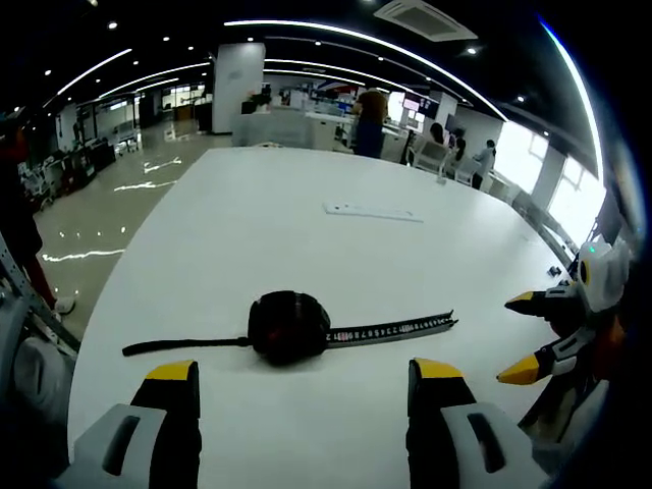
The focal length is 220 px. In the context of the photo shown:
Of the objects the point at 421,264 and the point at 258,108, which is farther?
the point at 258,108

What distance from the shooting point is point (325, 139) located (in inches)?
113.56

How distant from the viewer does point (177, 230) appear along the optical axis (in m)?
0.387

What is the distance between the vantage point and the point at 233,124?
0.889 meters

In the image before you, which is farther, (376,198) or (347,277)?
(376,198)

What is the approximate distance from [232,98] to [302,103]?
72.88 inches

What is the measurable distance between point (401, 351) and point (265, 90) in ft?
22.123

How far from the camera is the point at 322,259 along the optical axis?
1.263 ft

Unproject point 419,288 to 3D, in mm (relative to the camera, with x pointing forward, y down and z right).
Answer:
(365, 55, 196)

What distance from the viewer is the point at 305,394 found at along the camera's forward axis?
21.3 cm

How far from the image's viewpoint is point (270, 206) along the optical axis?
49.7 cm

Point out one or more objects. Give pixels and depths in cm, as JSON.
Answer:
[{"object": "thin black strap", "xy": [183, 345], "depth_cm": 22.7}, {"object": "tape measure", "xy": [289, 326], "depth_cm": 19.7}]

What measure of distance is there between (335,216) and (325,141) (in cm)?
292.5

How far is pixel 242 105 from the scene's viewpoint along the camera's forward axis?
4010 millimetres

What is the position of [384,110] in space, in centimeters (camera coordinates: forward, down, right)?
(240.7, -210.3, 100.6)

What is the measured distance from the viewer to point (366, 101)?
2349mm

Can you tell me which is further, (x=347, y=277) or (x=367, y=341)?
(x=347, y=277)

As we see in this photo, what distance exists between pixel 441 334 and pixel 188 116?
6.729m
